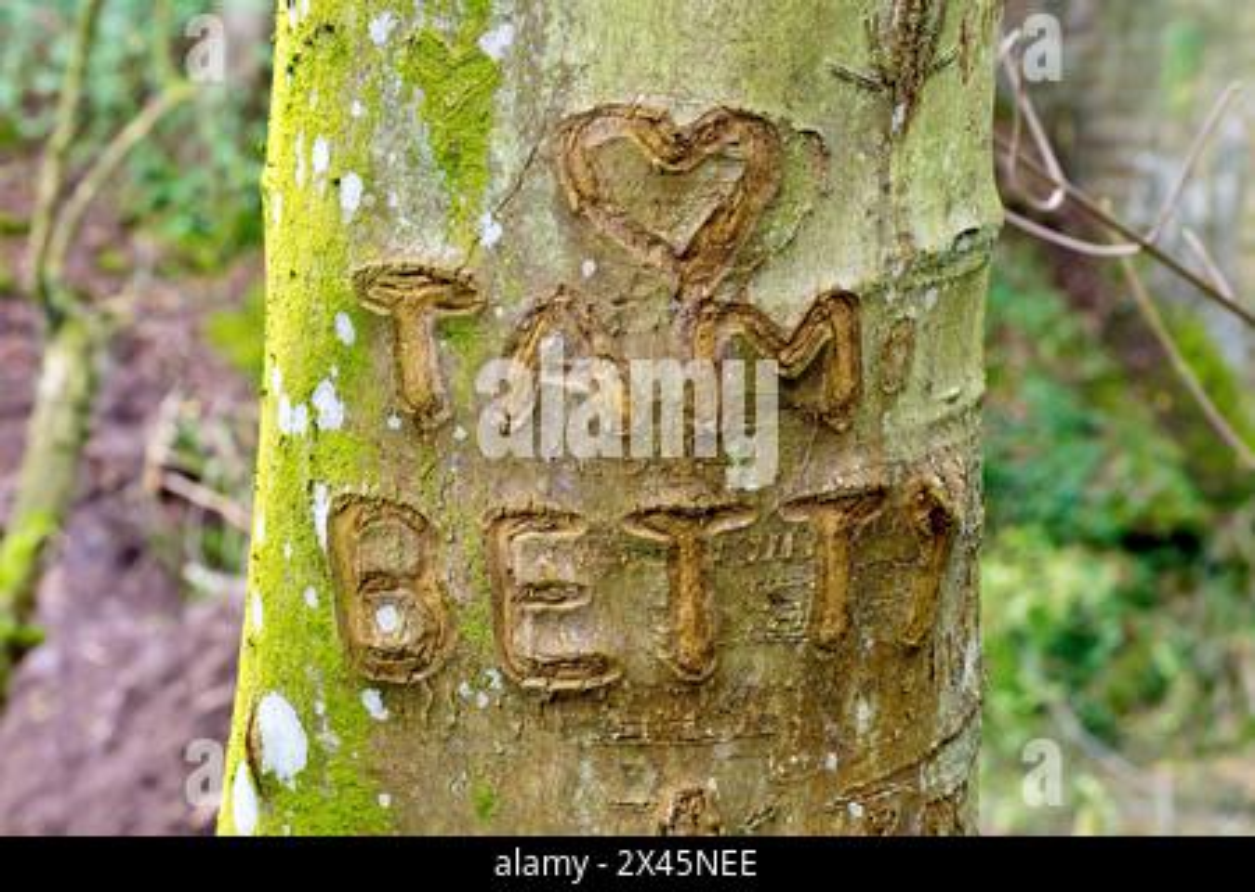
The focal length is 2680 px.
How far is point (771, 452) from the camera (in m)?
1.09
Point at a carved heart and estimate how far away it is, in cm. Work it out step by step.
Pixel: (676, 160)
Opposite edges: (559, 151), (765, 207)
Apparent span = √((765 - 559)² + (207 - 151)²) = 213 px
Real span ≈ 8.5 cm
Depth = focal length × real span / apparent span = 2680 × 8.5 / 213 = 106.9 cm
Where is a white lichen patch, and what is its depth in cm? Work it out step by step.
Pixel: (280, 740)
Opposite edges: (271, 692), (291, 784)
Apparent span = √((291 - 271)² + (784 - 692)²) = 94 px
Real span ≈ 4.1 cm
Depth = focal length × real span / apparent span = 2680 × 4.1 / 94 = 116.9 cm
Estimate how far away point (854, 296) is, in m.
1.10
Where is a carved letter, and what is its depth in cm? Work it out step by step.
Pixel: (389, 589)
Opposite edges: (366, 500), (408, 681)
Apparent span = √((408 - 366)² + (681 - 500)²) = 186 px
Real span ≈ 7.7 cm
Depth = focal length × real span / apparent span = 2680 × 7.7 / 186 = 110.9 cm
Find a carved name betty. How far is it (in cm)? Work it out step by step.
Pixel: (570, 583)
Opposite edges: (341, 606), (949, 556)
Apparent span = √((949 - 341)² + (606 - 556)²) = 610 px
Real span ≈ 25.0 cm
Depth = focal length × real span / apparent span = 2680 × 25.0 / 610 = 109.8 cm
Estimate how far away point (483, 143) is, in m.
1.07
